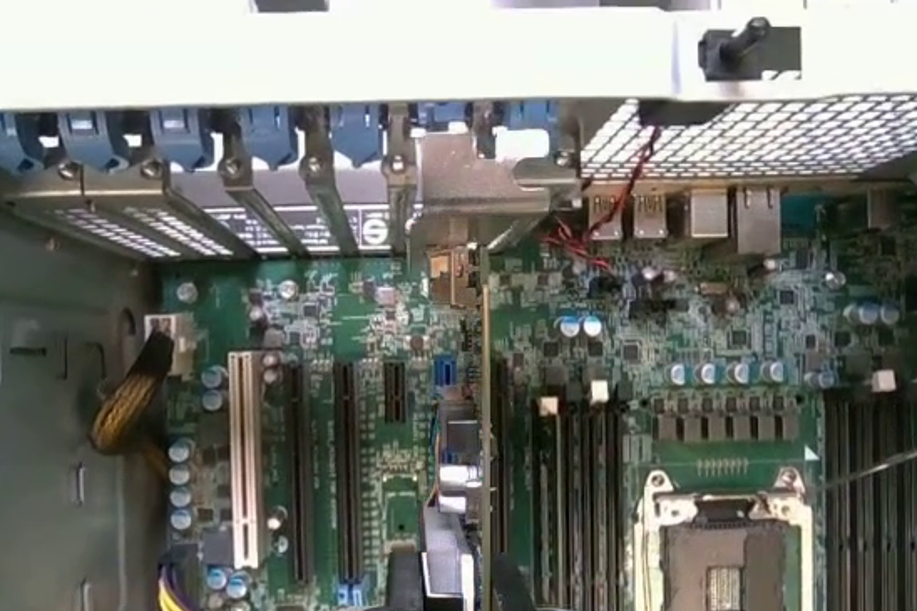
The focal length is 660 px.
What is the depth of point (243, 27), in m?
0.12
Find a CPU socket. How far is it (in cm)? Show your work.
Pixel: (722, 575)
Opposite edges: (631, 575), (813, 571)
Size in pixels = √((813 - 631)² + (575 - 571)²) = 182 px
Physical size ≈ 7.8 cm
Depth = focal length × physical size / size in pixels = 660 × 7.8 / 182 = 28.3 cm
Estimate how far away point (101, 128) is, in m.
0.15
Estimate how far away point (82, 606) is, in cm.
21.4
